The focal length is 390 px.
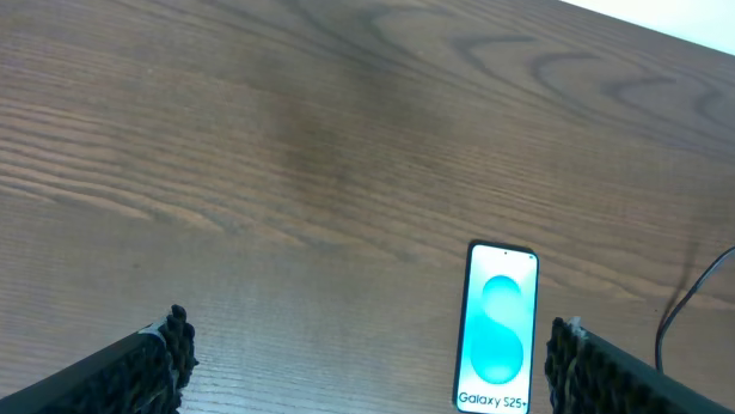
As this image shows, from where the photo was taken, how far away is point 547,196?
421 millimetres

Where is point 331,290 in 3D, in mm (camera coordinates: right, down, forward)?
(-33, 76, 357)

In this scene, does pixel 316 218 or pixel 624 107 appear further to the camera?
pixel 624 107

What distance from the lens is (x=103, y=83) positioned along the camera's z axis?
0.351m

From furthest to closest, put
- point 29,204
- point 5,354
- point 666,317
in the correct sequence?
point 666,317
point 29,204
point 5,354

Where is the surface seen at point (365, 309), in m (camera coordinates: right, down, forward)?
(-0.002, 0.094, 0.359)

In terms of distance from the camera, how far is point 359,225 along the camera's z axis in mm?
373

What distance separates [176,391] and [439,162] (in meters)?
0.343

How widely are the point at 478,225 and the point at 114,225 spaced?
0.336 m

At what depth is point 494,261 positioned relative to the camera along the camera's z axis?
15.32 inches

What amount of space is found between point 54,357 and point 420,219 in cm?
32.6

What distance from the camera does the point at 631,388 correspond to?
0.230 feet

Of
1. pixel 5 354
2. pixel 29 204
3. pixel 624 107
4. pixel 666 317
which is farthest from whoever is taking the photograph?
pixel 624 107

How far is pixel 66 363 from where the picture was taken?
30.6 cm

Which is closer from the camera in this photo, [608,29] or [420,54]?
[420,54]

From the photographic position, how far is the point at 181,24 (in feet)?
1.233

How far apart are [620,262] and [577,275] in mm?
59

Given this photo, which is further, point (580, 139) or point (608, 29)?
point (608, 29)

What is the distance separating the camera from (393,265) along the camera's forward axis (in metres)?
0.373

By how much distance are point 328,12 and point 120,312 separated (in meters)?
0.346

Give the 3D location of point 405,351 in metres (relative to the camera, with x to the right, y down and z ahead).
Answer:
(0.036, 0.134, 0.359)

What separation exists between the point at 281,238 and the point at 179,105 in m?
0.155

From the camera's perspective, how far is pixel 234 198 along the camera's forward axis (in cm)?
35.5
